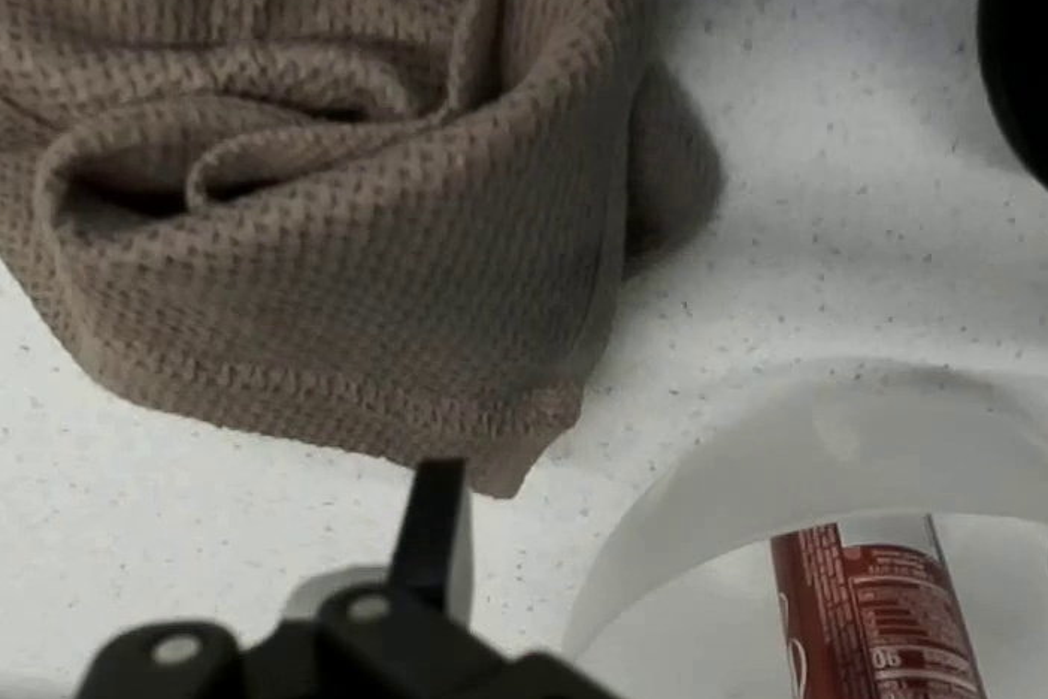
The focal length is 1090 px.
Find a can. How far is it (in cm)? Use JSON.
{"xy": [881, 634], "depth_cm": 32.5}
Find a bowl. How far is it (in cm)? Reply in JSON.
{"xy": [862, 447], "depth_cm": 30.2}
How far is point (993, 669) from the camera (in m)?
0.421
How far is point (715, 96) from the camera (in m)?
0.290
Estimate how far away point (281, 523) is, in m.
0.406
